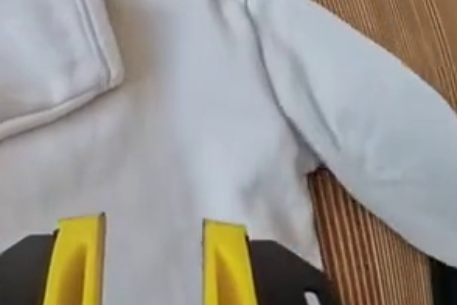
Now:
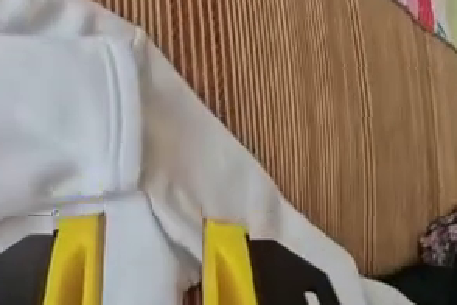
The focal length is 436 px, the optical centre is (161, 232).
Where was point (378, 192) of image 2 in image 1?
out of view
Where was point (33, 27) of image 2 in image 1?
out of view
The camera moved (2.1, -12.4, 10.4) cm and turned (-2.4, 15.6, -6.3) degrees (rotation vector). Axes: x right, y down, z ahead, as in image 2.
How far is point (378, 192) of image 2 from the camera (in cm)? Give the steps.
Same point in image 1: out of view, so can't triangulate
Depth by eye ≈ 67.1 cm
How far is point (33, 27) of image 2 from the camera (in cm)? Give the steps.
Same point in image 1: out of view, so can't triangulate
Depth by eye ≈ 28.8 cm
